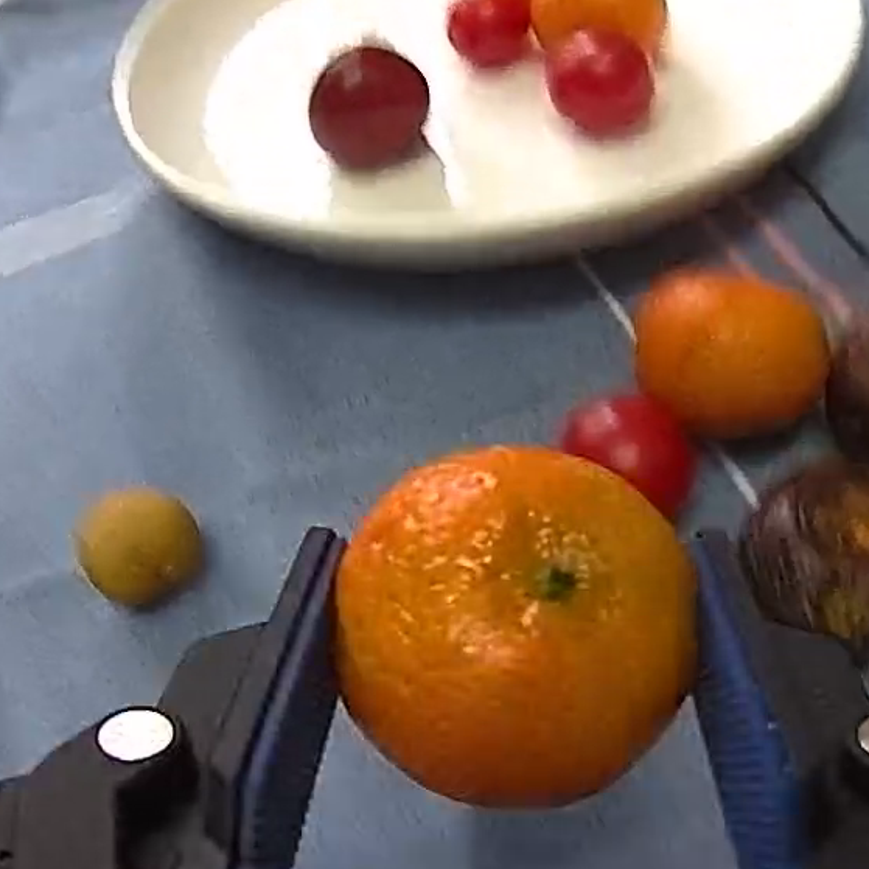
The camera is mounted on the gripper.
closer one? the small red tomato at column 624, row 429 / the dark red fruit at column 366, row 100
1. the dark red fruit
2. the small red tomato
2
Determine whether the smooth orange fruit at column 512, row 591 is wider than 0.95 inches.
1. Yes
2. No
1
